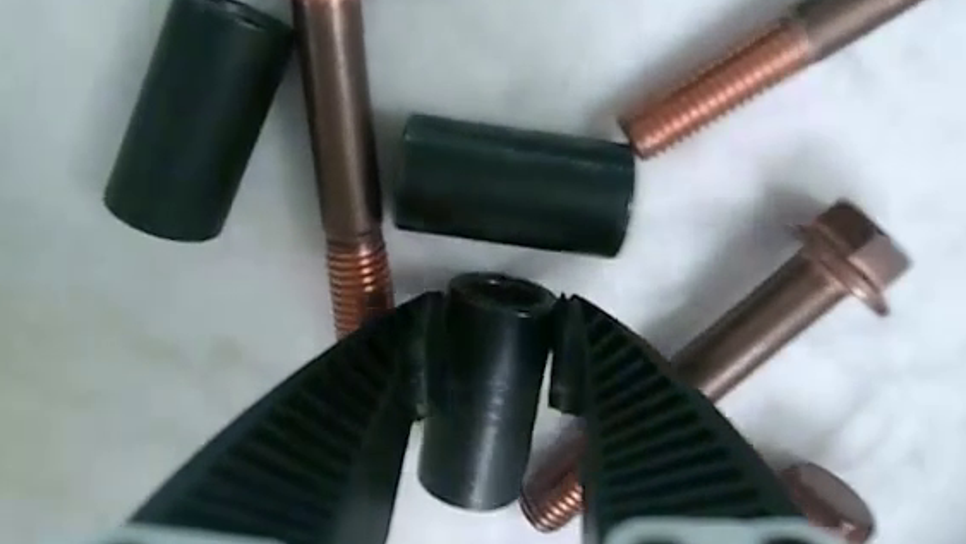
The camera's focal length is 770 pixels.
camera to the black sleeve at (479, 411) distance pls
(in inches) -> 4.5 inches
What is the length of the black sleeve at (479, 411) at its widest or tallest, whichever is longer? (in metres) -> 0.036 metres
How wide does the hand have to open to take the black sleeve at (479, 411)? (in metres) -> 0.017 metres
